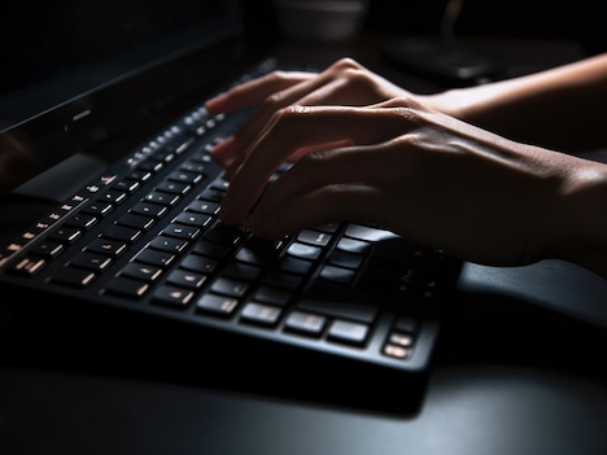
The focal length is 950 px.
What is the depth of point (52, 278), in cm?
37.3
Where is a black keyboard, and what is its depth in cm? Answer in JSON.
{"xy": [222, 263], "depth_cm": 39.2}
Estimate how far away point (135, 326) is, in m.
0.364
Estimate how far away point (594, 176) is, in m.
0.412
